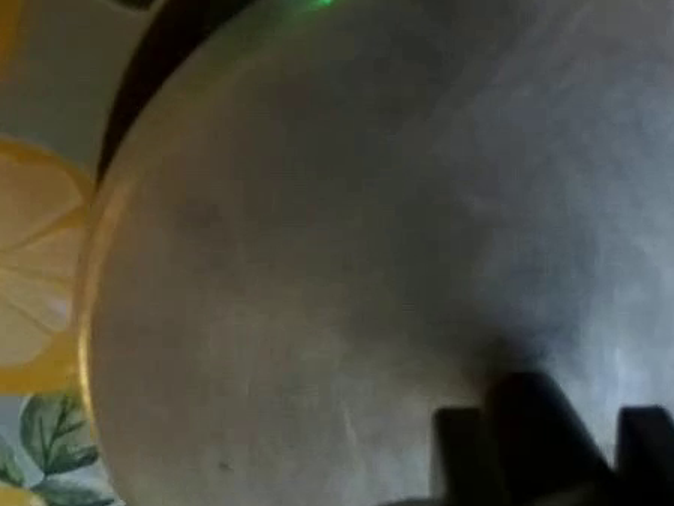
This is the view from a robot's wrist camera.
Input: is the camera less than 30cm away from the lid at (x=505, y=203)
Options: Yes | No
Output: Yes
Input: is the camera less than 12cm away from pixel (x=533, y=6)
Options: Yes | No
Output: No
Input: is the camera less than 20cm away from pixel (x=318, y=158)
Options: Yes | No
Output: Yes
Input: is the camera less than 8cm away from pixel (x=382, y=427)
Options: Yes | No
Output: No
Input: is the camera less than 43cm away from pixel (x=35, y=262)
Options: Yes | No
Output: Yes
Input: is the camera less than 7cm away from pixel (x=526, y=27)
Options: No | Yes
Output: No
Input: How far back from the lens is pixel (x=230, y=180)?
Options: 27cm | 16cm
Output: 16cm
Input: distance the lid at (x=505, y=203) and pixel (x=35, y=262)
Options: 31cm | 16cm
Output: 16cm
